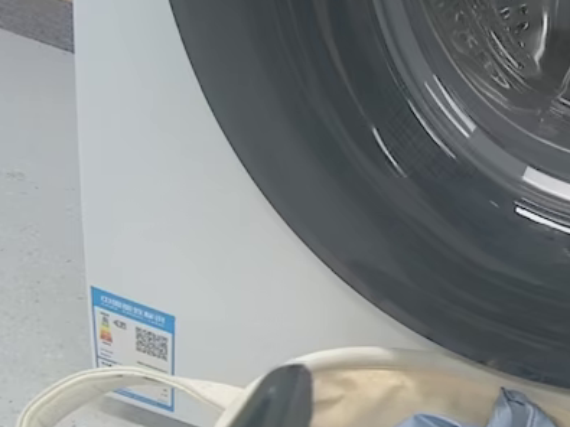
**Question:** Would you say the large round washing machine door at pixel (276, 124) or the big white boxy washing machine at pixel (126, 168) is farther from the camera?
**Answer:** big white boxy washing machine

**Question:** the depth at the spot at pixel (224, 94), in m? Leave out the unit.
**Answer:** 0.414

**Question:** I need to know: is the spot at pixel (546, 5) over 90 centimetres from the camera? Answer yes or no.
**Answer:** no

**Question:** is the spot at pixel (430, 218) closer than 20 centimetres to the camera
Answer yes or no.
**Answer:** no

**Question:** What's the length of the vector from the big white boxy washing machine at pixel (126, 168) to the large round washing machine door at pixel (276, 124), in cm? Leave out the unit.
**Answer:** 13.7

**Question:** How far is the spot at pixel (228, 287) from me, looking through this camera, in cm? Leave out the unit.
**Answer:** 52.6

